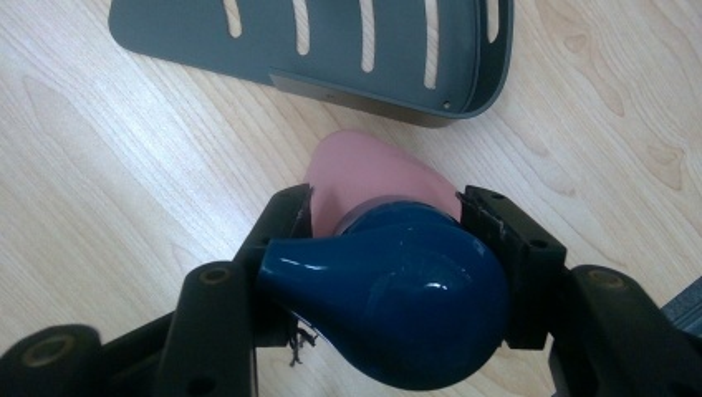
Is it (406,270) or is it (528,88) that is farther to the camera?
(528,88)

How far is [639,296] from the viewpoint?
64mm

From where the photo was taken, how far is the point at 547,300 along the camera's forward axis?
78mm

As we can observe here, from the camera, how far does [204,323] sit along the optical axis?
58 millimetres

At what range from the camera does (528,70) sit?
9.11 inches

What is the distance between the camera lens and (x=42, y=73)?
0.681 ft

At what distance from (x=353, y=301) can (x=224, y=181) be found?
0.562 ft

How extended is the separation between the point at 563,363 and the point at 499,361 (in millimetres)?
206

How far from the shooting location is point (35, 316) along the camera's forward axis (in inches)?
8.61

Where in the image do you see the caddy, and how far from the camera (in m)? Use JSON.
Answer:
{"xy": [331, 50], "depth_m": 0.220}

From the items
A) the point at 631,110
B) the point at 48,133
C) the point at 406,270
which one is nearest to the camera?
the point at 406,270

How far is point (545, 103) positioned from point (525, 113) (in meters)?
0.015

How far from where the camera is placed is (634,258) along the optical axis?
250 mm

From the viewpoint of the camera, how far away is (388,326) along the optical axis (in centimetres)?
7.3

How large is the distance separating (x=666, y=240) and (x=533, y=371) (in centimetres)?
13.1

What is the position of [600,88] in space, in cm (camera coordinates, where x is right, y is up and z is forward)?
(16.6, 7.4, 23.7)

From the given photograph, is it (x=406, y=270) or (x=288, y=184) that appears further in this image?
(x=288, y=184)

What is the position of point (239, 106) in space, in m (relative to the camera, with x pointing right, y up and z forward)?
(-0.067, 0.057, 0.218)
